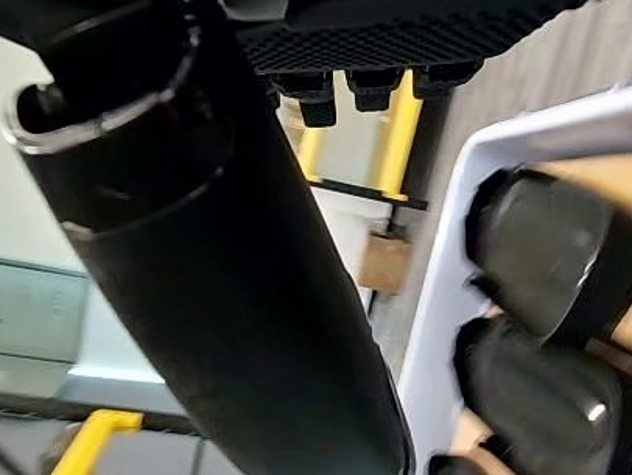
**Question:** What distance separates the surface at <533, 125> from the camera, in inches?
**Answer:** 17.6 inches.

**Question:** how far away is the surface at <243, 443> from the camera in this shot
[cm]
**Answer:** 7.8 centimetres.

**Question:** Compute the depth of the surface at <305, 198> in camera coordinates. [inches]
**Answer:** 2.7 inches.

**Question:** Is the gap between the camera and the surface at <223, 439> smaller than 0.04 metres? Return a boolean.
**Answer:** False

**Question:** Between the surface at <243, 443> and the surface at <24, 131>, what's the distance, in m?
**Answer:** 0.056 metres.

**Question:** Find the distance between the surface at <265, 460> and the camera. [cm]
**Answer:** 8.0 centimetres.

